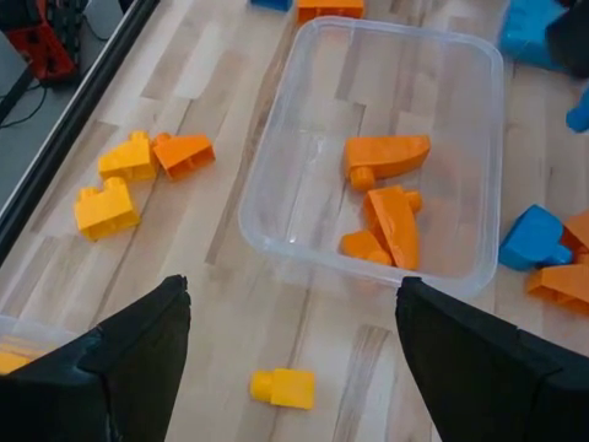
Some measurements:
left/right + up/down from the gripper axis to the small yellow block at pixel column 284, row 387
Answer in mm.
The gripper should go 12 mm to the right and 204 mm down.

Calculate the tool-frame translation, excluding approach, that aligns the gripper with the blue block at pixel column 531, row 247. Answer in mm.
In the gripper's own frame, pointing the fingers straight at the blue block at pixel column 531, row 247 calls for a shift of 263 mm to the right and 101 mm down.

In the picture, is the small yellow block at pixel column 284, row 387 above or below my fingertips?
In the picture, the small yellow block at pixel column 284, row 387 is below the fingertips.

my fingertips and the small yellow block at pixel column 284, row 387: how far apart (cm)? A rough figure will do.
Distance is 28 cm.

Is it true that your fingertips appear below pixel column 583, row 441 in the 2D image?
No.

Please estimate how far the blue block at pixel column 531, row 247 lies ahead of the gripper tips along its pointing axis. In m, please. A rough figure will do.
Estimated 0.27 m.

